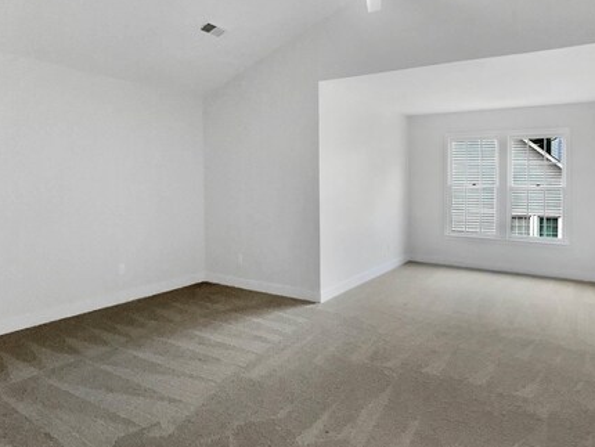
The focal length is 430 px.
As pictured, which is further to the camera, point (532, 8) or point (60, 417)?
point (532, 8)

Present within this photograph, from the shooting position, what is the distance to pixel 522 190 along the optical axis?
6151mm

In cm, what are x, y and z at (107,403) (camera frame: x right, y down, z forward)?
(-117, 113, 276)

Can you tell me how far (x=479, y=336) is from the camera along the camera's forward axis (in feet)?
11.8

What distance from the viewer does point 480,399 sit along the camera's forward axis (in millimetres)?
2515

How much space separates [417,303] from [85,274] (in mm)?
3607

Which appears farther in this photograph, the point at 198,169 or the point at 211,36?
the point at 198,169

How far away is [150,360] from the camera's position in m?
3.41

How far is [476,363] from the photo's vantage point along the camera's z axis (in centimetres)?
305

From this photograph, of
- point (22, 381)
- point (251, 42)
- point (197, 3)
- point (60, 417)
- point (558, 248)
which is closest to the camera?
point (60, 417)

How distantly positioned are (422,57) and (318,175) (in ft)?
5.28

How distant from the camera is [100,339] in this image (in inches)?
155

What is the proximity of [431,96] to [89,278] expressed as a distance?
4.56 metres

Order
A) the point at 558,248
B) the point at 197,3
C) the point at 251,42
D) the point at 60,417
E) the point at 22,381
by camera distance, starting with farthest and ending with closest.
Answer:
the point at 558,248
the point at 251,42
the point at 197,3
the point at 22,381
the point at 60,417

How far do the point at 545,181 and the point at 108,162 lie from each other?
18.9ft

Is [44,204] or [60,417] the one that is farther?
[44,204]

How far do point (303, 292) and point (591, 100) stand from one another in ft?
15.1

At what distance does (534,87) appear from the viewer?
4762 mm

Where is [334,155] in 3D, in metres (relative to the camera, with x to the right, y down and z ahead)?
(0.46, -0.79, 5.07)

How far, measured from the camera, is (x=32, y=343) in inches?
153

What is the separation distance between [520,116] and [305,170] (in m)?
3.54

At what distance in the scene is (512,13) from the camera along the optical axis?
11.4 ft

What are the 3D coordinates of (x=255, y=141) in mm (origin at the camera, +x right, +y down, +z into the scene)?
(-482, -986, 5394)
